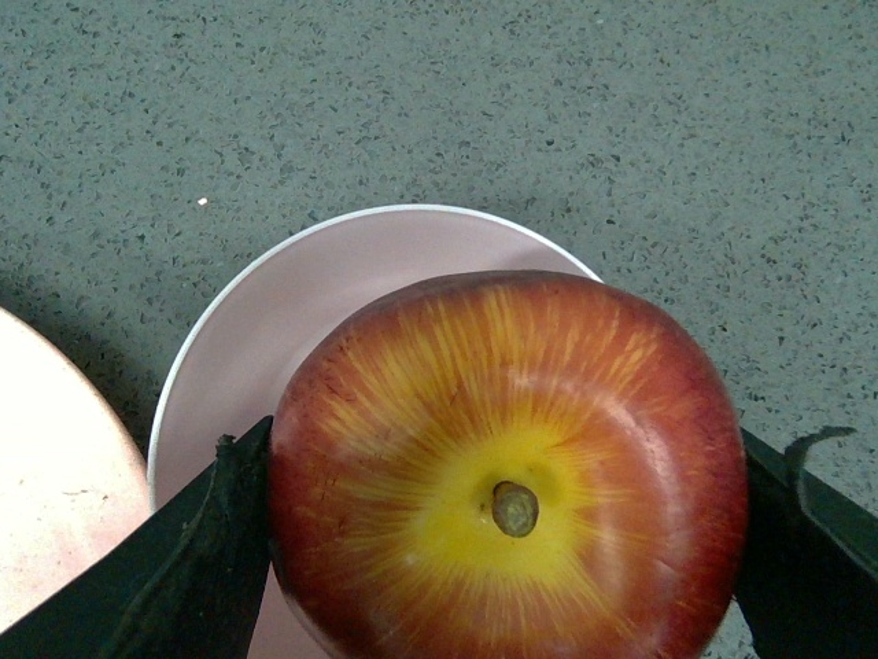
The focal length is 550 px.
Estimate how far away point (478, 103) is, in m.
0.20
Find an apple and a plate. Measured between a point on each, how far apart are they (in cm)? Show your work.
Apple: at (508, 474), depth: about 7.2 cm
Plate: at (211, 404), depth: about 13.0 cm
Offset in the image plane: about 6.3 cm
Depth offset = 13.0 - 7.2 = 5.8 cm
Total distance = sqrt(offset in the image plane^2 + depth offset^2) = sqrt(6.3^2 + 5.8^2) = 8.6 cm
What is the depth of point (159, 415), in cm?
11.8
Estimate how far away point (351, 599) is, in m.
0.07
